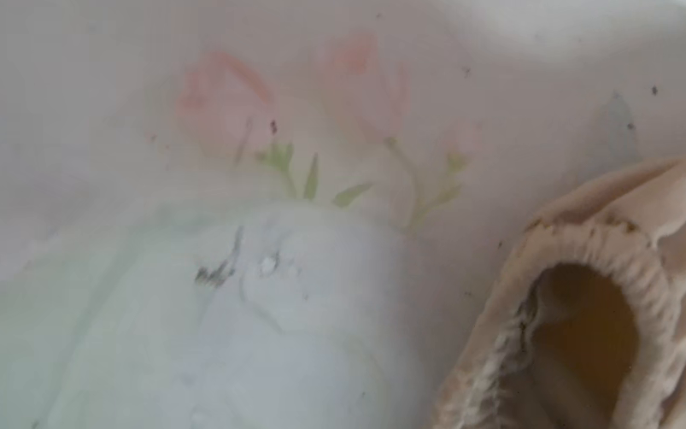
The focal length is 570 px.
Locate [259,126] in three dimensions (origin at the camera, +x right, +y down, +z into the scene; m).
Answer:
(-0.021, -0.022, 0.157)

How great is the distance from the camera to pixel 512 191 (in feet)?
0.555

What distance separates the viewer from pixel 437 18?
16.6cm

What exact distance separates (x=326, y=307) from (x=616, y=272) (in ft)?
0.250

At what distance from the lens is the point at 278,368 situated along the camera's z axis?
0.516 ft

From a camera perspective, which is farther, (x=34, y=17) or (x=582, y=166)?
(x=582, y=166)

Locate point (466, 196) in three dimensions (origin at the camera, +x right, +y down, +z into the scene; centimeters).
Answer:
(3.7, -0.5, 16.7)

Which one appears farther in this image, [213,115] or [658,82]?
[658,82]

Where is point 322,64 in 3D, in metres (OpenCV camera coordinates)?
(-0.005, -0.039, 0.160)

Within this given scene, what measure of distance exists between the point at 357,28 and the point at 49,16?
0.076 meters

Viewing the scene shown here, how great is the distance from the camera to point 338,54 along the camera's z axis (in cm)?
16.1

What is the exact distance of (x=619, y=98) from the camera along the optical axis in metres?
0.176

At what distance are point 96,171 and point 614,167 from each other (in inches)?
5.86

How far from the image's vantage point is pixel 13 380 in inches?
5.82

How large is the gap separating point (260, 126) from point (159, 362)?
0.060 metres

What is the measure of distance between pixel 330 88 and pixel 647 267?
0.303 ft

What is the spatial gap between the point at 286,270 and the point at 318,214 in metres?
0.016

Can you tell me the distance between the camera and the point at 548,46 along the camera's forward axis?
0.564ft

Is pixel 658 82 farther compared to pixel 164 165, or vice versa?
pixel 658 82

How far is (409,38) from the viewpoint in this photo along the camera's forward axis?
16.4 centimetres

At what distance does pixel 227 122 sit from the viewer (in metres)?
0.156
